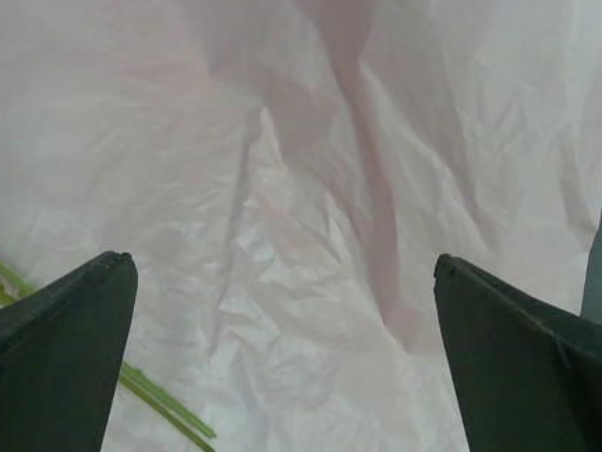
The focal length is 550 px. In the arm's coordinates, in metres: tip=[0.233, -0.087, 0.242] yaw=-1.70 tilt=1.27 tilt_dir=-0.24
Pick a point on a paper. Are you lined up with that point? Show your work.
Paper: at (290, 91)
Going straight down, the gripper lands at: (164, 352)
Offset right in the picture ≈ 0.073 m
Offset up in the picture ≈ 0.189 m
Picture right, in the arm's axes = (cos(yaw), sin(yaw)) = (cos(-1.70), sin(-1.70)) = (-0.129, -0.992)
Picture up, in the arm's axes = (-sin(yaw), cos(yaw)) = (0.992, -0.129)
Move = offset right * picture right + offset up * picture up = 0.073 * (-0.129, -0.992) + 0.189 * (0.992, -0.129) = (0.178, -0.097) m
Goal = tip + move = (0.233, -0.087) + (0.178, -0.097) = (0.411, -0.184) m
Distance to move = sqrt(0.178^2 + (-0.097)^2) = 0.203 m
Lined up (within 0.02 m)? 0.203 >= 0.02, so no
